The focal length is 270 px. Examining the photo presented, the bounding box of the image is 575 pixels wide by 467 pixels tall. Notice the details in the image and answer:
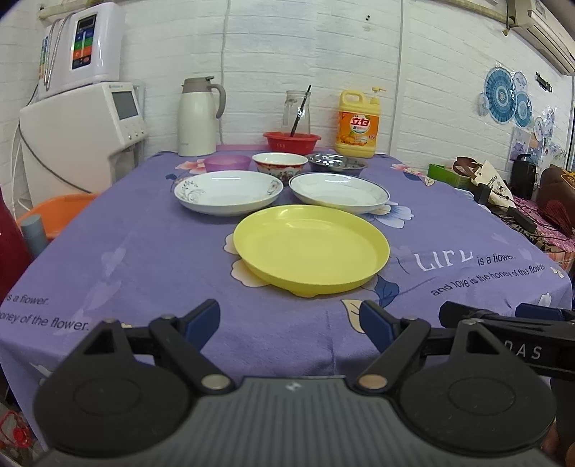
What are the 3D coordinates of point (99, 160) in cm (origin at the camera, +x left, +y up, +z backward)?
(57.5, 22.7, -59.9)

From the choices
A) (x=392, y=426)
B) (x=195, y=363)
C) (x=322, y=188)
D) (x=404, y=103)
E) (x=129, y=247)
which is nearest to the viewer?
(x=392, y=426)

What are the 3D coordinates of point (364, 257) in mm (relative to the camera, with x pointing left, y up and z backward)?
(-77, -21, -299)

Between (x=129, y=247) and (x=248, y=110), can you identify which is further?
(x=248, y=110)

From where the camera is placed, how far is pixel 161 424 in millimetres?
41

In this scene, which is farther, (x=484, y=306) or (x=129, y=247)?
(x=129, y=247)

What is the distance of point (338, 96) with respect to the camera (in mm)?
863

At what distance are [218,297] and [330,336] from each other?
105 millimetres

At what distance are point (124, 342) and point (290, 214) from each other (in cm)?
30.8

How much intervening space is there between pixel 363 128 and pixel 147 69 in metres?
0.784

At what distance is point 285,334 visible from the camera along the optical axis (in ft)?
0.648

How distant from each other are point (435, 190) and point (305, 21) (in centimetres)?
71.7

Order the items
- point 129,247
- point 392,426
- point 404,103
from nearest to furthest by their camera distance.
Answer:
point 392,426, point 129,247, point 404,103

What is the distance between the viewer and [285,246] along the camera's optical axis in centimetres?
31.4

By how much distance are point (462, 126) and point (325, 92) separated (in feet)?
2.209

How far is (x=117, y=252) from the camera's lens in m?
0.274

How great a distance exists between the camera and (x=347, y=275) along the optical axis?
269 mm

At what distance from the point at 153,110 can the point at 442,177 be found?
1144 millimetres

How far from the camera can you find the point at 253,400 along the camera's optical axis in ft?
0.172

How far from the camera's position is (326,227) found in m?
0.359

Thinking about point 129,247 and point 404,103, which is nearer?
point 129,247

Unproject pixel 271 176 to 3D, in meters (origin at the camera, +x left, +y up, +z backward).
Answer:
(0.046, 0.117, -0.491)

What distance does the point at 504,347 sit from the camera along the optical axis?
0.063 m
